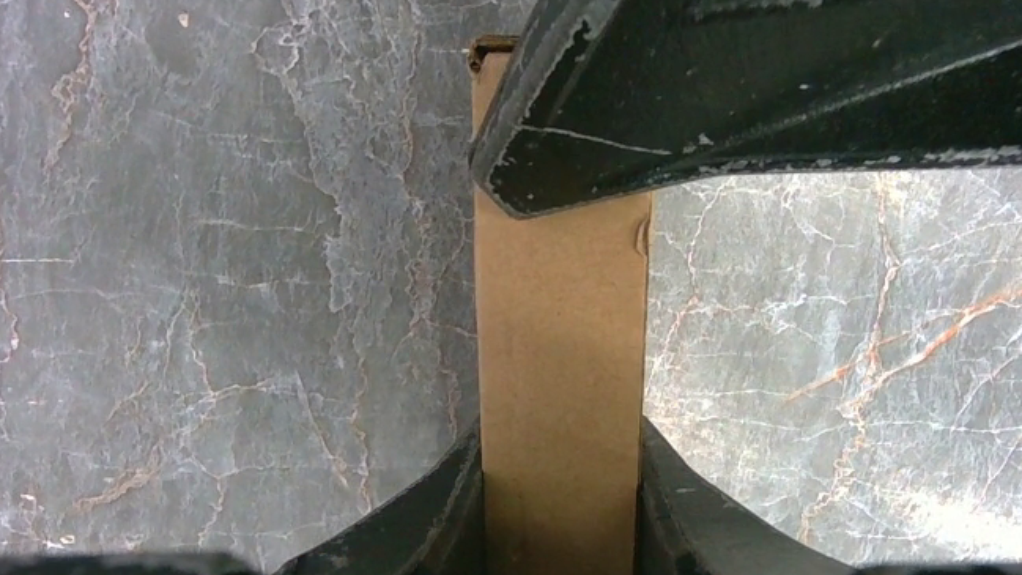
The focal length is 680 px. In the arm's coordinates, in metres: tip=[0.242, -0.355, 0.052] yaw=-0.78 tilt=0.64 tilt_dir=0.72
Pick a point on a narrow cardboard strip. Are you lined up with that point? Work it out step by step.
Narrow cardboard strip: at (562, 263)
Spot straight below the gripper: (562, 430)
Gap right in the image ≈ -0.002 m
Gap up in the image ≈ 0.042 m
Image right, in the arm's axes = (cos(yaw), sin(yaw)) = (cos(-0.78), sin(-0.78)) = (0.711, -0.703)
Image up, in the arm's axes = (-sin(yaw), cos(yaw)) = (0.703, 0.711)
Move = gap right × image right + gap up × image up = -0.002 × (0.711, -0.703) + 0.042 × (0.703, 0.711) = (0.028, 0.031) m
New position = tip + move = (0.242, -0.355) + (0.028, 0.031) = (0.270, -0.324) m
Distance to move = √(0.028² + 0.031²) = 0.042 m
Lined up (within 0.02 m)? 0.042 ≥ 0.02, so no
